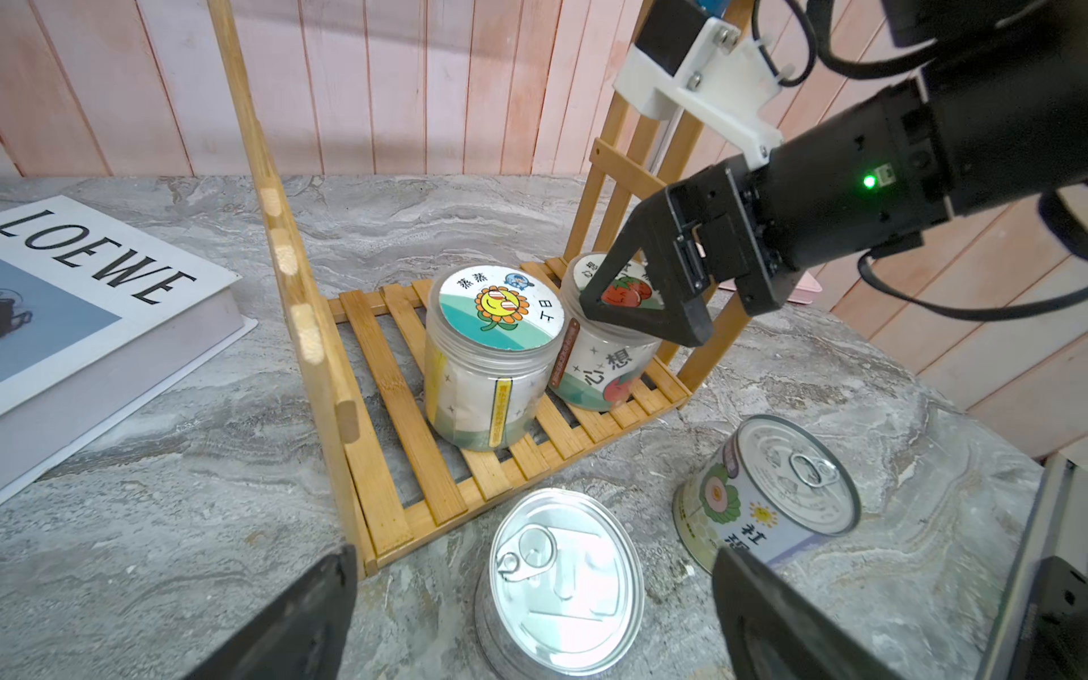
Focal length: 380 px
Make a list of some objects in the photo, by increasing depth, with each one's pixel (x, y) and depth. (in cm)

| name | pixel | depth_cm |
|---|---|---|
| silver tin can | [560, 592] | 17.1 |
| round jar with lid | [493, 342] | 19.5 |
| silver tin can | [772, 491] | 21.2 |

